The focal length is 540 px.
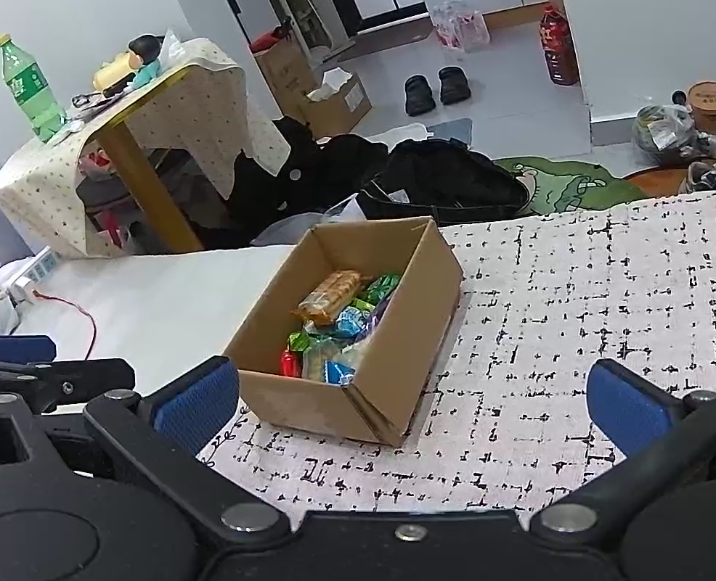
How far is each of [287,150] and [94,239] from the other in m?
0.519

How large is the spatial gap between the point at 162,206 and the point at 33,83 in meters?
0.418

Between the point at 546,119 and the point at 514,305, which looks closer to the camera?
the point at 514,305

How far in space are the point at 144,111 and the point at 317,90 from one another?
0.941 meters

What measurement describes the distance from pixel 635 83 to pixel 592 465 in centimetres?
130.7

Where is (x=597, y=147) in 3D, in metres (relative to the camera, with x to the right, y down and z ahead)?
(0.690, -0.406, 1.419)

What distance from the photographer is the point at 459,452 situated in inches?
16.80

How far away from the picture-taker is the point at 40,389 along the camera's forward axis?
0.642 feet

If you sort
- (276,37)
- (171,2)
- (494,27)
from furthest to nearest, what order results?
1. (494,27)
2. (276,37)
3. (171,2)

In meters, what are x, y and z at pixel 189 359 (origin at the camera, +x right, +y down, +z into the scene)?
(-0.220, 0.092, 0.679)

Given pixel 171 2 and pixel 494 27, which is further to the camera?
pixel 494 27

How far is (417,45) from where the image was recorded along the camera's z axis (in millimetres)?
2694

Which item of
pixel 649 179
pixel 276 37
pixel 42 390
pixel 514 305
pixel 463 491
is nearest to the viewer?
pixel 42 390

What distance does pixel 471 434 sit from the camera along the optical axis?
437mm

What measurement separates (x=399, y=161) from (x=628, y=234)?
862 millimetres

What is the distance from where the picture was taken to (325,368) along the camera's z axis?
0.477 metres

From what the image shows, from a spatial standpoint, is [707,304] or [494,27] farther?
[494,27]

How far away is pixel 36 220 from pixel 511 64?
1862 mm

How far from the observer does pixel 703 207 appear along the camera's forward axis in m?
0.474

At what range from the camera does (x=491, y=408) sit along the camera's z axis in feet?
1.465

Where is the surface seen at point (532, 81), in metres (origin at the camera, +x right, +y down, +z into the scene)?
(0.649, -0.778, 1.845)

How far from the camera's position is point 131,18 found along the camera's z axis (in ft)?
5.157

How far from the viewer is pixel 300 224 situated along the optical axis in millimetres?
1557
